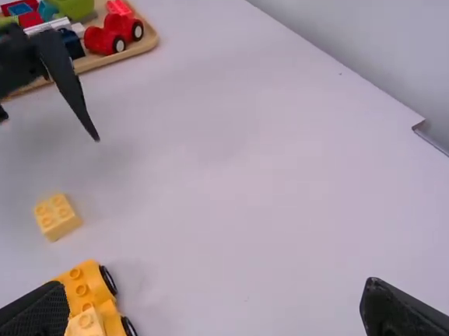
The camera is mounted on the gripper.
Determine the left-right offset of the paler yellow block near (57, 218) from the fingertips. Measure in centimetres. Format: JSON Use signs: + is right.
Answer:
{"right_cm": -14.5}
